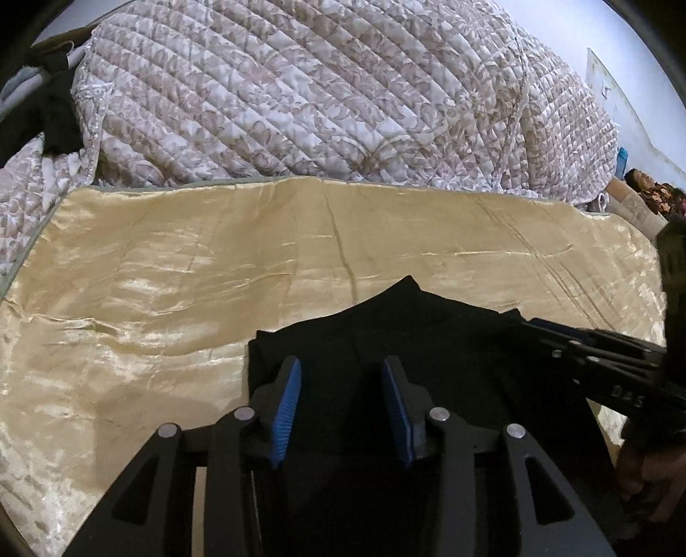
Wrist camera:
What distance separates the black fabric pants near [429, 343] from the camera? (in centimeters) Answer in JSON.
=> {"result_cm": 14.8}
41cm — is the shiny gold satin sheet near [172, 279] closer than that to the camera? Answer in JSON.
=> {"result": true}
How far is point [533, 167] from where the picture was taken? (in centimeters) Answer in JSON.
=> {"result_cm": 42.6}
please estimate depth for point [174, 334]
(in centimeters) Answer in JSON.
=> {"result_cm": 16.2}
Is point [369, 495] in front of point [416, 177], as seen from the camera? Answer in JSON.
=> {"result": true}
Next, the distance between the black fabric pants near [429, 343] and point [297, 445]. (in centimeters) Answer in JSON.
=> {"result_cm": 9.3}
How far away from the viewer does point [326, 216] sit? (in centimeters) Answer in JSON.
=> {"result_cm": 27.8}
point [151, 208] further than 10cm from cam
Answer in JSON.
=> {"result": true}
